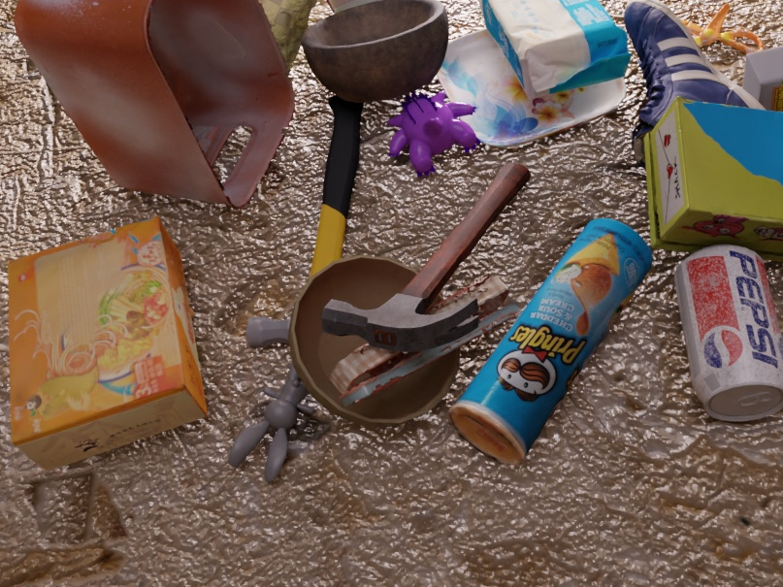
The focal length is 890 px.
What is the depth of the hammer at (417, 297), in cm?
80.0
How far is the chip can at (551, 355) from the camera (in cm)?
76.6
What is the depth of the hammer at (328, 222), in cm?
90.9
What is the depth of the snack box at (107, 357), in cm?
80.3
